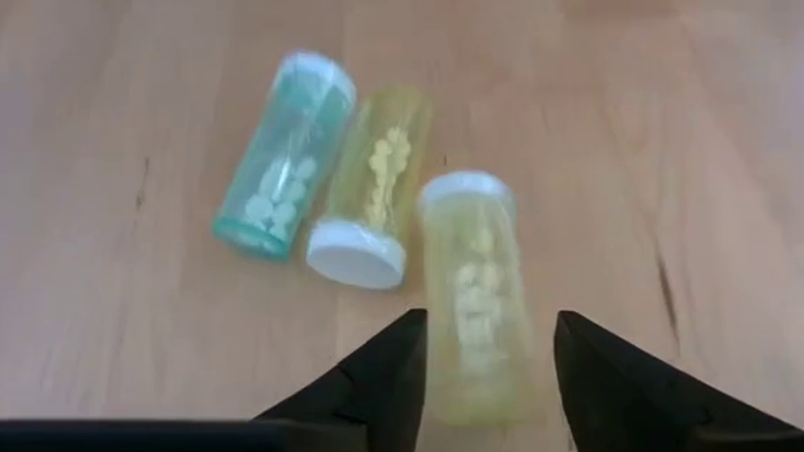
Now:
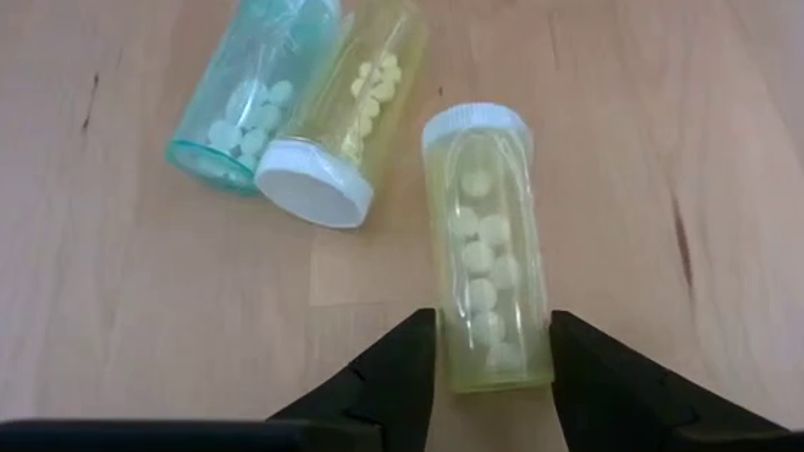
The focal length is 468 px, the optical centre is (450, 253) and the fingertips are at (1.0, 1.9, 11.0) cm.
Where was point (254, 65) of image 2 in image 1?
[285, 149]
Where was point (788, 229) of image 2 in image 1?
[762, 274]
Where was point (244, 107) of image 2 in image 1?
[276, 185]
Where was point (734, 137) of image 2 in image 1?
[710, 194]
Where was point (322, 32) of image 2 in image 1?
[341, 116]
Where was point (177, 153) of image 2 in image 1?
[222, 229]
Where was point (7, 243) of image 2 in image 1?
[74, 312]
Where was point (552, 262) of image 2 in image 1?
[548, 312]
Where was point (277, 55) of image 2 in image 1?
[304, 139]
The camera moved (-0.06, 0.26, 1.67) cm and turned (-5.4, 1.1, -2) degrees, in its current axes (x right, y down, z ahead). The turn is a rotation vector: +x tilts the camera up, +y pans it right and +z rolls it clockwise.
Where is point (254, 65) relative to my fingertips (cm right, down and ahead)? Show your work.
In image 1: (285, 149)
Lens distortion: small
With the camera's turn undone = (285, 149) rotated by (5.4, -1.1, 2) degrees = (275, 95)
Disparity in y = 95 - 65 = 30 px
Pixels from centre = 95 - 253 = -158 px
Depth = (focal length · move down - pixels from centre · move ahead) / disparity = (468 · 0.26 - (-158) · 1.67) / 30 = (121.68 - (-263.86)) / 30 = 385.54 / 30 = 12.9 cm
Right of the camera = (x - centre x) · depth / focal length = (254 - 450) · 12.9 / 468 = -5.4 cm
Down from the camera = (y - centre y) · depth / focal length = (65 - 253) · 12.9 / 468 = -5.2 cm
Offset = (right, down, depth) - fingertips = (-5.4, -5.2, 12.9) - (1.0, 1.9, 11.0) = (-6.4, -7.1, 1.9) cm
Is that point where the fingertips would close? no
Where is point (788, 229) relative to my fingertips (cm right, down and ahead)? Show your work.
In image 1: (762, 274)
Lens distortion: small
With the camera's turn undone = (762, 274) rotated by (5.4, -1.1, 2) degrees = (749, 240)
Disparity in x = 749 - 788 = -39 px
Pixels from centre = 749 - 450 = 299 px
Depth = (focal length · move right - pixels from centre · move ahead) / disparity = (468 · (-0.06) - 299 · 1.67) / (-39) = (-28.08 - 499.33) / (-39) = -527.41 / (-39) = 13.5 cm
Right of the camera ≈ 9.9 cm
Down from the camera ≈ -0.7 cm
Offset = (right, down, depth) - fingertips = (9.9, -0.7, 13.5) - (1.0, 1.9, 11.0) = (8.9, -2.6, 2.5) cm
Is that point where the fingertips would close? no
